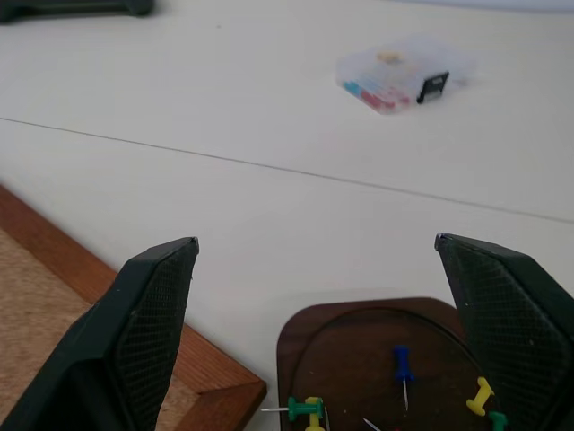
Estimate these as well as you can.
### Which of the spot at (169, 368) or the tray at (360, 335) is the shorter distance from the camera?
the spot at (169, 368)

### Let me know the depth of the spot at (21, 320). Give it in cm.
16.7 cm

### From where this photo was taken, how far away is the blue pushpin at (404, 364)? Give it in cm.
15.7 cm

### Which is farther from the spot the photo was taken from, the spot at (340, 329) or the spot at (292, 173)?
the spot at (292, 173)

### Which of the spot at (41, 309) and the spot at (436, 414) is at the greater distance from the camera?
the spot at (41, 309)

